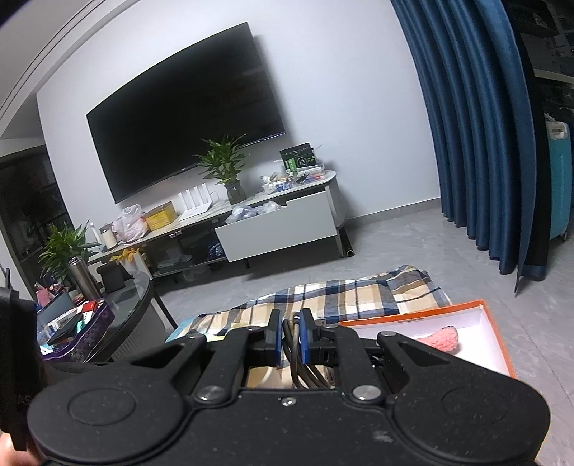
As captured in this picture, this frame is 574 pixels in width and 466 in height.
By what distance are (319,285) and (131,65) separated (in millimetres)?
1914

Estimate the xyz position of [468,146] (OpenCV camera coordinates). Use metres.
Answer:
(0.788, -0.463, 0.922)

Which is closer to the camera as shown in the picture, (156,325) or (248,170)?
(156,325)

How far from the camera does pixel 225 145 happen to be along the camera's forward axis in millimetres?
1301

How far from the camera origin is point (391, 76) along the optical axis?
121.9 centimetres

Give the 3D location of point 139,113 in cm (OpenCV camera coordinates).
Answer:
(-96.6, -88.5, 135.8)

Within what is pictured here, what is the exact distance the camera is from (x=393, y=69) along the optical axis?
1195mm

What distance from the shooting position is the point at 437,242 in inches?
47.93

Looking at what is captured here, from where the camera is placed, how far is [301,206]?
1179 millimetres

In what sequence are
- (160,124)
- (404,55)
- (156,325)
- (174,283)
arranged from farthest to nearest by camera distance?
(174,283)
(160,124)
(404,55)
(156,325)

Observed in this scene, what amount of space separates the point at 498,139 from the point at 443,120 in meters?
0.475

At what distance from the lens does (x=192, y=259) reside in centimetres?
152.1

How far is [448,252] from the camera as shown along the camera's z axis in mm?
1108

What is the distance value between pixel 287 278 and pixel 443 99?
1215 mm

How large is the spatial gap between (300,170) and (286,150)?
14.2cm

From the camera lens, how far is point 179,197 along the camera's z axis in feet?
5.323

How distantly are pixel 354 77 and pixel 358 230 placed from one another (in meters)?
0.932

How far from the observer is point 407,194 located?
1.547m

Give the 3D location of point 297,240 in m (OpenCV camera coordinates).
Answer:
(0.038, -0.049, 1.262)

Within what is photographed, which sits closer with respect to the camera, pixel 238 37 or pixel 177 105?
pixel 238 37

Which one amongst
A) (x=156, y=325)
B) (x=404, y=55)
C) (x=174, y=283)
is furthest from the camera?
(x=174, y=283)

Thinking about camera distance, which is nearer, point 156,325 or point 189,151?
point 156,325

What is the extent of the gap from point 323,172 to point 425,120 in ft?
2.385
